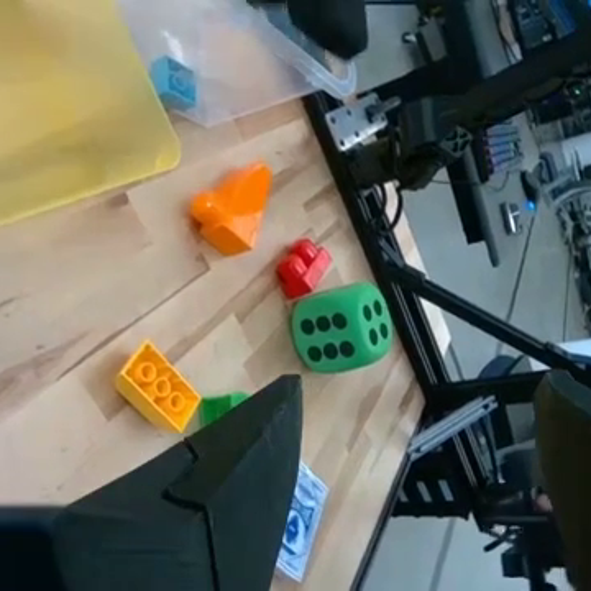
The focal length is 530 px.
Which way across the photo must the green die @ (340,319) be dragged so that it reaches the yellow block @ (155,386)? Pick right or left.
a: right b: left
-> b: left
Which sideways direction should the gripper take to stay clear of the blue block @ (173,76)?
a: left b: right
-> b: right
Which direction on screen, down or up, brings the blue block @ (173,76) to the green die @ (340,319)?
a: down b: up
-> a: down
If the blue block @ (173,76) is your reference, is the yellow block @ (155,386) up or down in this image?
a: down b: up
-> a: down
